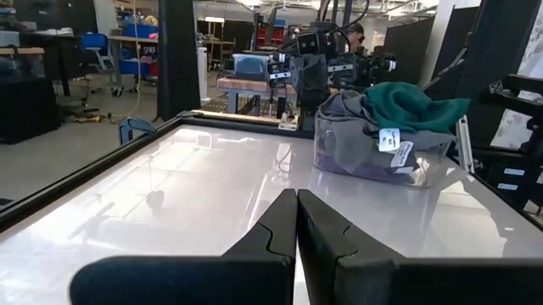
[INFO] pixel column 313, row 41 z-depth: 56.1 cm.
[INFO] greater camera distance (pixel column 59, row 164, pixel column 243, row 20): Pixel column 243, row 20.
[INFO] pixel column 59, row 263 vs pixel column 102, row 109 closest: Pixel column 59, row 263.
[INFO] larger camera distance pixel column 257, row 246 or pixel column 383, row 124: Pixel column 383, row 124.
